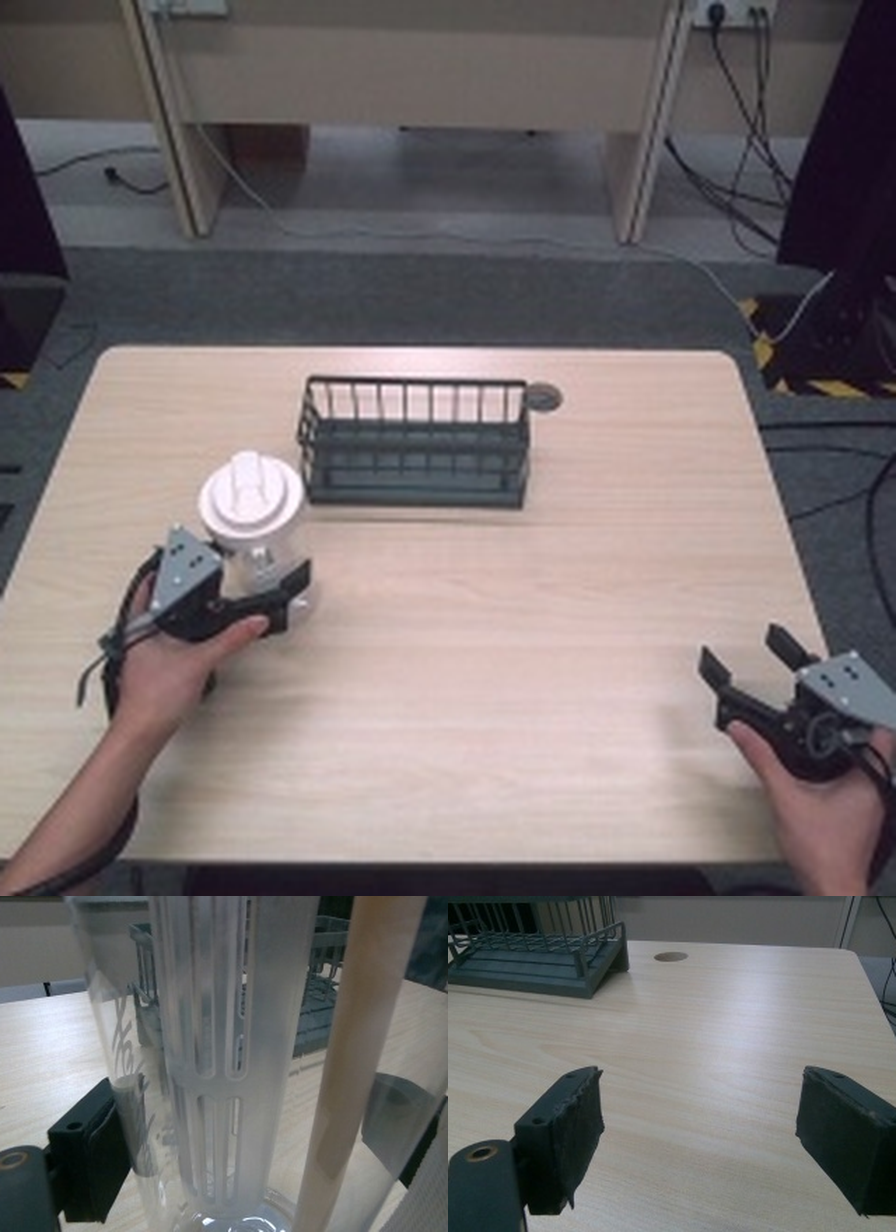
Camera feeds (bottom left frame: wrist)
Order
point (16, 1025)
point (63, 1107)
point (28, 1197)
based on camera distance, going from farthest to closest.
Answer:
point (16, 1025), point (63, 1107), point (28, 1197)

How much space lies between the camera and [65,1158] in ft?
0.228

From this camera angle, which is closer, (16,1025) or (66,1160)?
(66,1160)

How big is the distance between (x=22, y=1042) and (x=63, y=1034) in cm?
3.4

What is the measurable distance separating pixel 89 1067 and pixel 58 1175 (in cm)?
19.5

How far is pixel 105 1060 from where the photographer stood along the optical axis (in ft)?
0.842

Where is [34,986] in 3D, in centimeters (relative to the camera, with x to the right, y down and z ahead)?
(-118.6, -48.7, 191.9)

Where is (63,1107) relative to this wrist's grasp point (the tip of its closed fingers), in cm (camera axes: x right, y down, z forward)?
(-11.9, 2.2, 9.2)

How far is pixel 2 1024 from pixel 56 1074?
124 mm

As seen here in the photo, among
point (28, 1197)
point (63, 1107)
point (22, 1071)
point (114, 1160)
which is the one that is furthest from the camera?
point (22, 1071)

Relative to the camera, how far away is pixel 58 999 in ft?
1.200

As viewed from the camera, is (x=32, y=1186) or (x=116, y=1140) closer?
(x=32, y=1186)

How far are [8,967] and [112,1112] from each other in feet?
5.149

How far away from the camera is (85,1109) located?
0.254ft

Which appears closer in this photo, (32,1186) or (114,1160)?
(32,1186)

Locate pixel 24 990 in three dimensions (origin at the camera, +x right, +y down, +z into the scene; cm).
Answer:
(-123.5, -45.6, 190.0)

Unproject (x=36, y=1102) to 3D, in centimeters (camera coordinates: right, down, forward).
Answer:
(-12.7, 2.6, 20.8)

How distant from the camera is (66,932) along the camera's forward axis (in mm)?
1338

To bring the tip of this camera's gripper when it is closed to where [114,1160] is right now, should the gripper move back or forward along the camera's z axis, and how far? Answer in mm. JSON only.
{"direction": "back", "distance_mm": 32}

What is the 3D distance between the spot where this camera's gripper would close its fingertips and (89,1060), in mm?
190

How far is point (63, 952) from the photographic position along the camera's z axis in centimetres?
137.9

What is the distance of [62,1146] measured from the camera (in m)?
0.069

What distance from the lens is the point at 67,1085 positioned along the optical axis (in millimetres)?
225

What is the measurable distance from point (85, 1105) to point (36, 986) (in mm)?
2222

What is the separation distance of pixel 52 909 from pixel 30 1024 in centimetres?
124.0

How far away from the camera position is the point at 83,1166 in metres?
0.070
